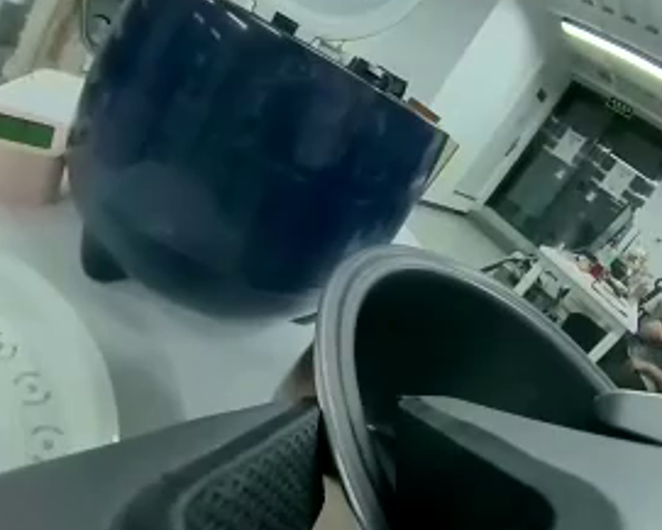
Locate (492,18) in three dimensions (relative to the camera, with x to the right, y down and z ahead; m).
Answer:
(1.433, -2.199, 2.684)

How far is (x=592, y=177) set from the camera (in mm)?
3881

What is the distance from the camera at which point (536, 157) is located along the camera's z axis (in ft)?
14.201

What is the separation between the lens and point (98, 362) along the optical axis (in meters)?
0.182

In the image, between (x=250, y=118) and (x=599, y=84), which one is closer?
(x=250, y=118)

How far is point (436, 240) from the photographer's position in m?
3.524

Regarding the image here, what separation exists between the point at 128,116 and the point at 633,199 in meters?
5.084

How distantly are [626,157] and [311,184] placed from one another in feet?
16.648

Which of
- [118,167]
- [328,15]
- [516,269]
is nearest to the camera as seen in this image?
[118,167]

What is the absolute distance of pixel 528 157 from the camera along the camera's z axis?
4399 mm

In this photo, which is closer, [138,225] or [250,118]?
[250,118]

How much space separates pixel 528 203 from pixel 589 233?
2.744 meters

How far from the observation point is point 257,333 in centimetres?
30.7

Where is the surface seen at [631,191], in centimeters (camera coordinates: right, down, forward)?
(360.5, -79.9, 357.9)

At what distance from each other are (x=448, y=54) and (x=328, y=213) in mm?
3506

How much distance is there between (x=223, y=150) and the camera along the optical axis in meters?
0.182

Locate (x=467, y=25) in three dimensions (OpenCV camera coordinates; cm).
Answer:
(123.4, -217.3, 280.5)

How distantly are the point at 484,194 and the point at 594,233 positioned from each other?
290.1cm

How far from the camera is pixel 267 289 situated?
0.235 meters

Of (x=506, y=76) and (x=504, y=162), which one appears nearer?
(x=506, y=76)

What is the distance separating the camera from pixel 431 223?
385.2cm

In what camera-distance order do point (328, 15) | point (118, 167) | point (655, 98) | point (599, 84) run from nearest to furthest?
point (118, 167) < point (328, 15) < point (655, 98) < point (599, 84)

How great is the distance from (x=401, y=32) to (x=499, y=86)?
119.5cm
